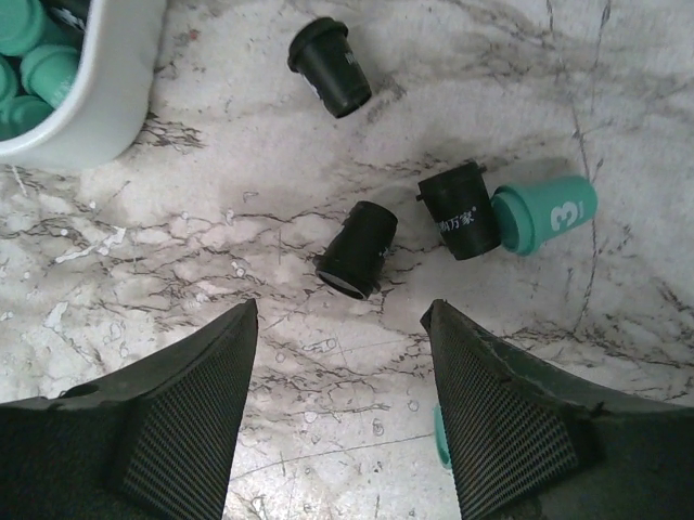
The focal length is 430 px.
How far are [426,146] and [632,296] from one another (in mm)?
132

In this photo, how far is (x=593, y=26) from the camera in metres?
0.230

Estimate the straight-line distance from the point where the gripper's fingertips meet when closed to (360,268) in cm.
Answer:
5.6

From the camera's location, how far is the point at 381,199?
9.22 inches

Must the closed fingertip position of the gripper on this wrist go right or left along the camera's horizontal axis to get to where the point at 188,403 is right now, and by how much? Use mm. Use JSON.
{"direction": "left", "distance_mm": 27}

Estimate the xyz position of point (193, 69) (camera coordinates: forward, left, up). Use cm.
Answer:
(25.3, 9.3, 11.6)

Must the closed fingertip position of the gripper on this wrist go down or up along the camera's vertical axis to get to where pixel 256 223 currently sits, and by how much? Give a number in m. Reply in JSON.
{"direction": "up", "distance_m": 0.040}

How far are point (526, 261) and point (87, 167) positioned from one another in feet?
0.822

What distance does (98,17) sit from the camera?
187 mm

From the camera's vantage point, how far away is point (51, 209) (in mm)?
255

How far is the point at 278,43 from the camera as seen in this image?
249 mm

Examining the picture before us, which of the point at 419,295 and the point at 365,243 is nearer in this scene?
the point at 365,243

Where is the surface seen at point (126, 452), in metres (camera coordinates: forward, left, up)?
(0.062, 0.033, -0.028)

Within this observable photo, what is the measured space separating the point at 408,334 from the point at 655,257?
5.21 inches

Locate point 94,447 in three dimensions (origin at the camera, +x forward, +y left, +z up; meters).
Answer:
(0.054, 0.033, -0.024)

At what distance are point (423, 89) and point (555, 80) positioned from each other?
7.1 cm

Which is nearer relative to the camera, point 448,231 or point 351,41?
point 448,231

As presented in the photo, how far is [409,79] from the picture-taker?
23.8cm

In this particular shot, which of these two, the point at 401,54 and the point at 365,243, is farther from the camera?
the point at 401,54

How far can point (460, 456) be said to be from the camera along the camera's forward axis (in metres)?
0.111

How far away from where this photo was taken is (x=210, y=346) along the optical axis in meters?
0.101

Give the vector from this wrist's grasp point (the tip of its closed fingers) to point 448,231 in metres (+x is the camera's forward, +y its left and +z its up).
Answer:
(0.057, -0.053, 0.033)

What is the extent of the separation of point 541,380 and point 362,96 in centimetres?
17.9

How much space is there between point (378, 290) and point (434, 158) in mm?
78

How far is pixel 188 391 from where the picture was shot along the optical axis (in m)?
0.085
